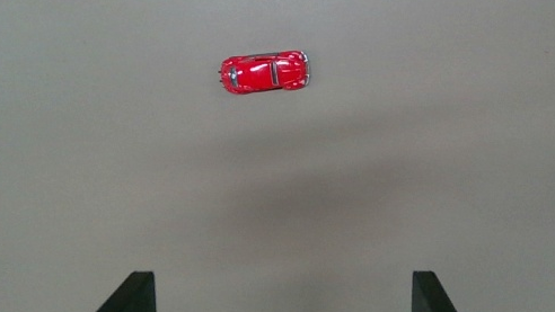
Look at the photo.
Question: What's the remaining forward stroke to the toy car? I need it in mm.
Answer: 398 mm or so.

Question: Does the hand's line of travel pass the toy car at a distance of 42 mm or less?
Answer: no

